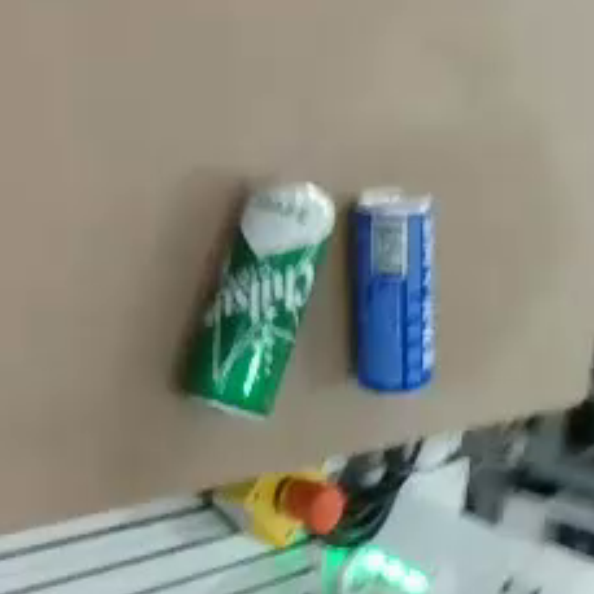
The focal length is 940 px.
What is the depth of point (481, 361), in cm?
80.4
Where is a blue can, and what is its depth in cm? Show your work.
Position in the image: (390, 221)
Opposite edges: (390, 192), (394, 392)
Size in pixels = sqrt((394 - 390)^2 + (392 - 192)^2) = 200 px
Actual size ≈ 13.4 cm
Depth = focal length * actual size / size in pixels = 940 * 13.4 / 200 = 63.0 cm
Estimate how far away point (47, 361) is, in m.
0.459
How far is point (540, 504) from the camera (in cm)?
292.0
